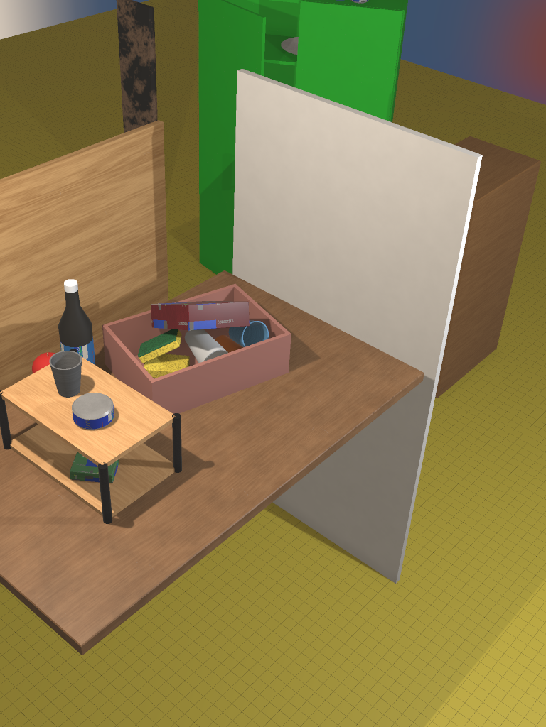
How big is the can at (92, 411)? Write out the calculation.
Real size ≈ 8.4 cm
Edges: (72, 411), (114, 411)
Apparent size = 114 - 72 = 42 px
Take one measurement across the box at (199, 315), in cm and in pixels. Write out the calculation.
Real size ≈ 6.4 cm
Edges: (199, 301), (200, 329)
Apparent size = sqrt((200 - 199)^2 + (329 - 301)^2) = 28 px
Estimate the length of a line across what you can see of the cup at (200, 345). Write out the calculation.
Real size ≈ 6.1 cm
Edges: (191, 351), (213, 338)
Apparent size = sqrt((213 - 191)^2 + (351 - 338)^2) = 26 px
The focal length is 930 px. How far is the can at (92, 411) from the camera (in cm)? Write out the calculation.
Depth = focal length * real size / apparent size = 930 * 8.4 / 42 = 186.0 cm
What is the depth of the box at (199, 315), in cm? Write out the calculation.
Depth = focal length * real size / apparent size = 930 * 6.4 / 28 = 212.6 cm
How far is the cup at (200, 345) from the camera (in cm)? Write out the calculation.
Depth = focal length * real size / apparent size = 930 * 6.1 / 26 = 218.2 cm
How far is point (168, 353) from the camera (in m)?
2.373
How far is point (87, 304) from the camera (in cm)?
270.2
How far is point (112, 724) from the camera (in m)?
2.489
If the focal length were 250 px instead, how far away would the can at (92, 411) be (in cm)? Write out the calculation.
Depth = focal length * real size / apparent size = 250 * 8.4 / 42 = 50.0 cm
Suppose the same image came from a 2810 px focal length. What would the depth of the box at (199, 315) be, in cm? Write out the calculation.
Depth = focal length * real size / apparent size = 2810 * 6.4 / 28 = 642.3 cm
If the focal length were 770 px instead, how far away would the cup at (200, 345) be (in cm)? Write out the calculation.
Depth = focal length * real size / apparent size = 770 * 6.1 / 26 = 180.7 cm
